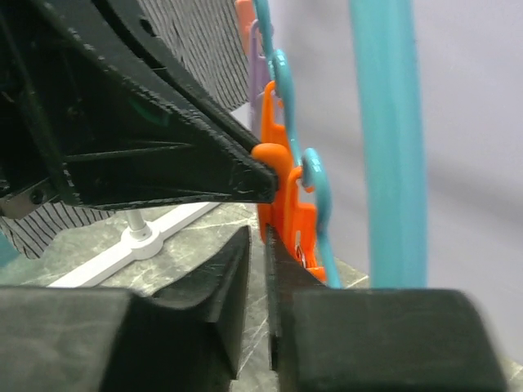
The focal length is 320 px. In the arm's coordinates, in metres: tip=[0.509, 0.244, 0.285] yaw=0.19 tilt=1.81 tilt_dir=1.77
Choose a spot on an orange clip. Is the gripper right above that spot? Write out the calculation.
Orange clip: at (282, 204)
Spot straight below the gripper: (256, 234)
Offset right in the image ≈ 0.011 m
Offset up in the image ≈ -0.001 m
Image right, in the arm's axes = (cos(yaw), sin(yaw)) = (cos(0.19), sin(0.19)) = (0.982, 0.189)
Image up, in the arm's axes = (-sin(yaw), cos(yaw)) = (-0.189, 0.982)
Move = offset right * image right + offset up * image up = 0.011 * (0.982, 0.189) + (-0.001) * (-0.189, 0.982) = (0.011, 0.001) m
New position = tip + move = (0.509, 0.244) + (0.011, 0.001) = (0.520, 0.245) m
Length of the move = sqrt(0.011^2 + 0.001^2) = 0.011 m
Lined up (within 0.02 m)? 0.011 < 0.02, so yes
